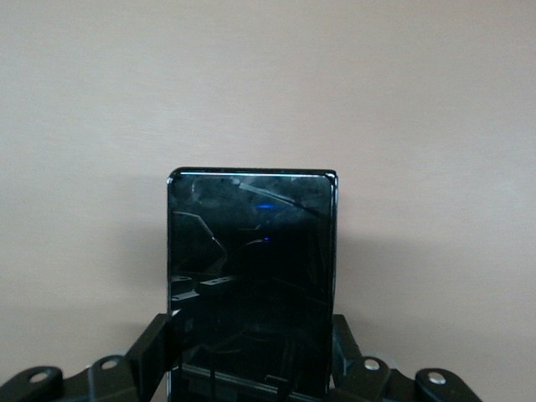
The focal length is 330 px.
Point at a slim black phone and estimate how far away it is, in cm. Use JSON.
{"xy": [252, 232], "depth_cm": 13.1}
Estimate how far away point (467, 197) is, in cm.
18.7
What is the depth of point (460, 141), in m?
0.185
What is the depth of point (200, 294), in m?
0.134
